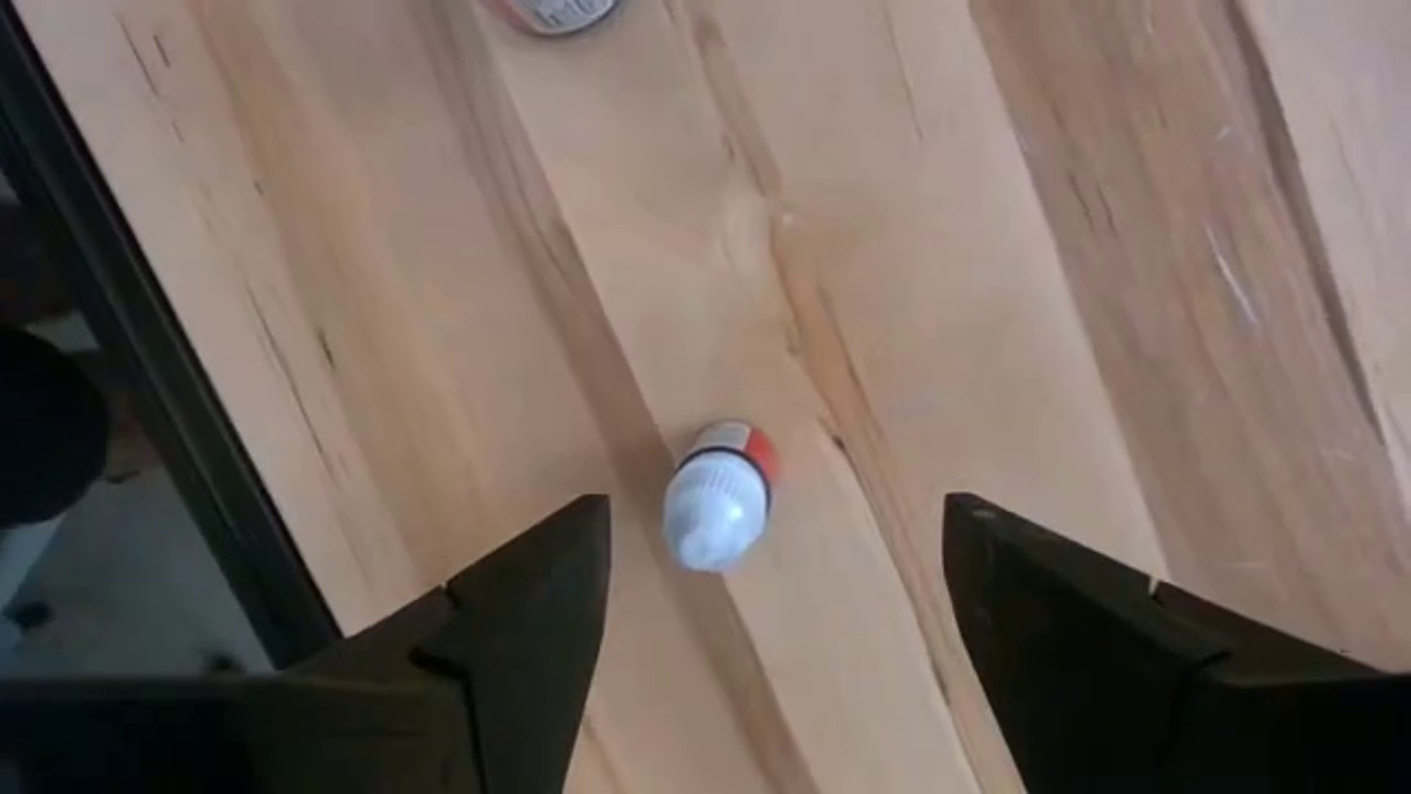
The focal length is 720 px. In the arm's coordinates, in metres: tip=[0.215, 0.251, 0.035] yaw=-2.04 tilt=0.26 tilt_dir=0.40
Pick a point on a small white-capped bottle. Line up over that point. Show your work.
Small white-capped bottle: pixel (717, 492)
Going straight down, the gripper lands at: (807, 451)
Offset right in the image ≈ -0.011 m
Offset up in the image ≈ 0.002 m
Image right, in the arm's axes = (cos(yaw), sin(yaw)) = (cos(-2.04), sin(-2.04)) = (-0.452, -0.892)
Image up, in the arm's axes = (-sin(yaw), cos(yaw)) = (0.892, -0.452)
Move = offset right × image right + offset up × image up = -0.011 × (-0.452, -0.892) + 0.002 × (0.892, -0.452) = (0.007, 0.009) m
Goal = tip + move = (0.215, 0.251) + (0.007, 0.009) = (0.222, 0.260) m
Length of the move = √(0.007² + 0.009²) = 0.011 m
Lined up already (within 0.02 m)? 0.011 < 0.02, so yes
